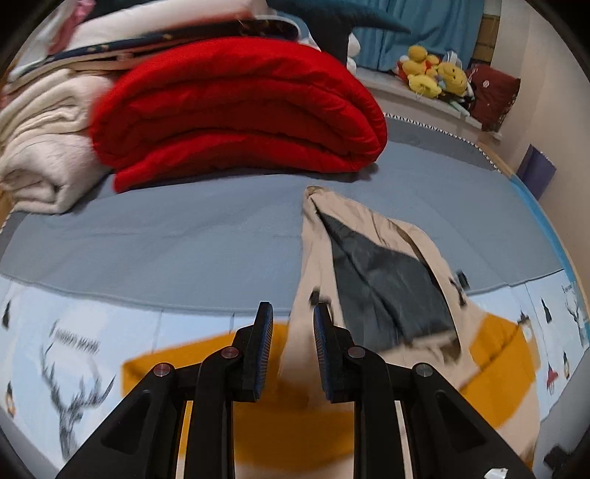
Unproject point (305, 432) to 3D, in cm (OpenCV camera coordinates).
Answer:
(1.0, 17.0, 16.0)

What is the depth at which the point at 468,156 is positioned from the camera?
66.0cm

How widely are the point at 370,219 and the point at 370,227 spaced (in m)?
0.014

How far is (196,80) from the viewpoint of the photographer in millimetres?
234

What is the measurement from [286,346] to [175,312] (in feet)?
0.492

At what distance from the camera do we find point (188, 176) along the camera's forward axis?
0.390 metres

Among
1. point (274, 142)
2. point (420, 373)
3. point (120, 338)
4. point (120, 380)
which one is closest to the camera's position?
point (420, 373)

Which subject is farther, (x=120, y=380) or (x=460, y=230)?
(x=460, y=230)

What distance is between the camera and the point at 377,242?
28.9 centimetres

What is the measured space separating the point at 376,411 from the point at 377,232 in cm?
27.6

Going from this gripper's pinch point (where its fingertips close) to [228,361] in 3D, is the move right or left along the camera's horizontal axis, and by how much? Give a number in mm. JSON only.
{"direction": "left", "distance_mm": 23}

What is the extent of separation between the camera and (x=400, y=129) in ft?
2.202

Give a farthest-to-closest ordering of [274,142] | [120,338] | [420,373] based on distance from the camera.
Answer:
[274,142] → [120,338] → [420,373]

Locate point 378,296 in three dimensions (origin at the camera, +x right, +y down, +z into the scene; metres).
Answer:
(0.091, 0.050, 0.229)

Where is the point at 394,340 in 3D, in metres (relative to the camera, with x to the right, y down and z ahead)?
(0.102, 0.093, 0.202)

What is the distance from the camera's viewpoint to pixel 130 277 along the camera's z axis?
0.260 m

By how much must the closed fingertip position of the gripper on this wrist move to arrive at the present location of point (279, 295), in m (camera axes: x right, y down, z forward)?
(-0.017, 0.021, 0.142)

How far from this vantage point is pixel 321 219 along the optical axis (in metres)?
0.325

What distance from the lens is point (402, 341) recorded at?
0.204 m

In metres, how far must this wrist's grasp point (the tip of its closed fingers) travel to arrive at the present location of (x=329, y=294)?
0.107

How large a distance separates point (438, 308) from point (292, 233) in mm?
223

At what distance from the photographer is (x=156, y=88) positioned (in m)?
0.226

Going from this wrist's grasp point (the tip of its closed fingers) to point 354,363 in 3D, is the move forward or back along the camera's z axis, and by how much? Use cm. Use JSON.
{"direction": "back", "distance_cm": 5.9}

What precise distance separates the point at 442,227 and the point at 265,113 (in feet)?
1.249

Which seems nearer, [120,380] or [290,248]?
[120,380]

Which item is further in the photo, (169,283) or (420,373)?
(169,283)

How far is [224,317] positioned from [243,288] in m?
0.045
